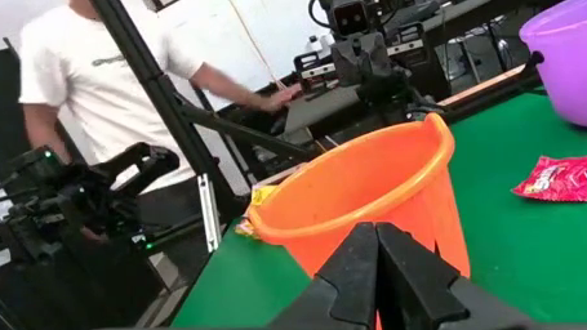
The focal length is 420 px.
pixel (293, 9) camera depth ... 298.1 centimetres
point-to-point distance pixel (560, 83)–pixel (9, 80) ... 246.3 centimetres
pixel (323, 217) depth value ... 39.9 centimetres
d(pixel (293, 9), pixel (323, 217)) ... 282.4 centimetres
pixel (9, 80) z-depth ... 221.3 centimetres
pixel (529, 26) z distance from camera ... 51.0 centimetres
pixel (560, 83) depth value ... 44.7 centimetres
